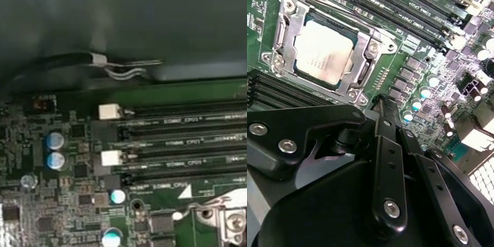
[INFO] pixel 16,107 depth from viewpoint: 0.210 m
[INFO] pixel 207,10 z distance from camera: 0.116 m
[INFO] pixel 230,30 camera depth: 0.135 m
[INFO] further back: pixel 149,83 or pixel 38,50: pixel 149,83
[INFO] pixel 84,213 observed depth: 0.204 m
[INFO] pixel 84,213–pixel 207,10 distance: 0.122 m
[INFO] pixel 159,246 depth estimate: 0.193 m
